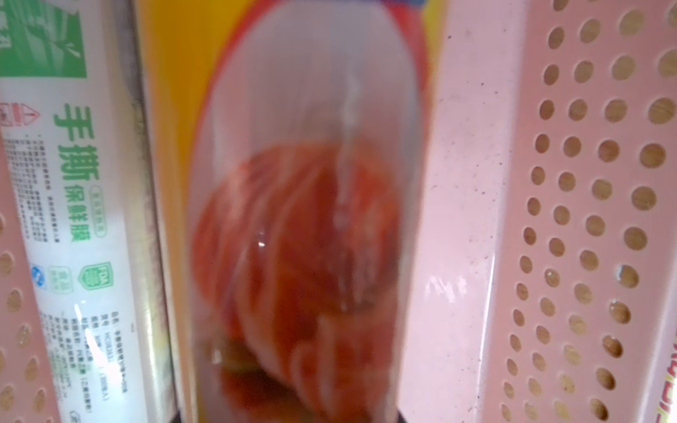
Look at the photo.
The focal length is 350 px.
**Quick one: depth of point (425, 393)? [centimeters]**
23.7 centimeters

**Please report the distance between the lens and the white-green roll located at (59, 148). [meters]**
0.103 meters

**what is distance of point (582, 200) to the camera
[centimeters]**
18.0 centimeters

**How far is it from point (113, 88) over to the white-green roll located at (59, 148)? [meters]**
0.026 meters

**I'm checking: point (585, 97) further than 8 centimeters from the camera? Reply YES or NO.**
YES

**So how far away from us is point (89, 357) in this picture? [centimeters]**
12.4 centimeters

